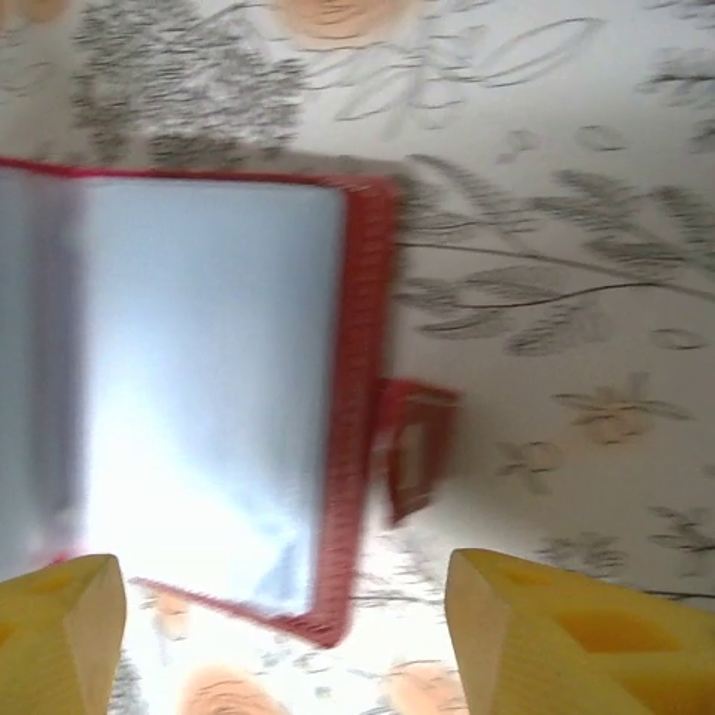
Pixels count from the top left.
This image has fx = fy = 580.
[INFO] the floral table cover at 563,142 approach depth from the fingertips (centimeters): 4.1
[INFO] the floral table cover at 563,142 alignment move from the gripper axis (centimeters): right: 5.1; up: 6.3
